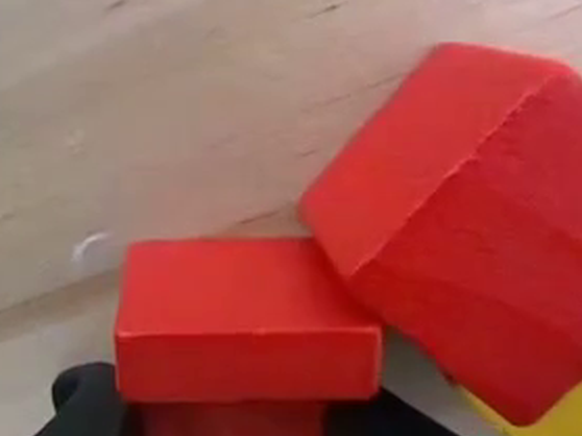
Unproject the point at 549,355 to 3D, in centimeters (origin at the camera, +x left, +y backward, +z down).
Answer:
(-2.7, -7.7, 1.5)

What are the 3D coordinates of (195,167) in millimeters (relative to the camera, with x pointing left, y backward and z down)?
(14, -95, -7)

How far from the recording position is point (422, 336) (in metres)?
0.07

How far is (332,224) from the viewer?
8.4 centimetres

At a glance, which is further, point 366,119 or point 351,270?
point 366,119

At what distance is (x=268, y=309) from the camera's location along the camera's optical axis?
0.08m

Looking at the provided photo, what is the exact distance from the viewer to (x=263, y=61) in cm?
9.2

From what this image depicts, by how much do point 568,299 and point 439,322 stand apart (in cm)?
1.3

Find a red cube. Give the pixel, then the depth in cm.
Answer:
(514, 226), 7.3 cm

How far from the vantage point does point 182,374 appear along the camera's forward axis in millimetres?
77

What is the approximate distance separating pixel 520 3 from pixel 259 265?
0.05 m

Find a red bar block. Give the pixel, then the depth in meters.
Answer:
(243, 330), 0.077 meters

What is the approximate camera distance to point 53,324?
0.10 meters

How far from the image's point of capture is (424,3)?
3.66 inches

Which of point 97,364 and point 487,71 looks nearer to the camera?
point 487,71

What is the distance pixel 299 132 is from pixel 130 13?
27 mm

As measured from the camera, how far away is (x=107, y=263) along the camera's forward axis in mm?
97

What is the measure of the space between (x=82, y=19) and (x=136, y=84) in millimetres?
11
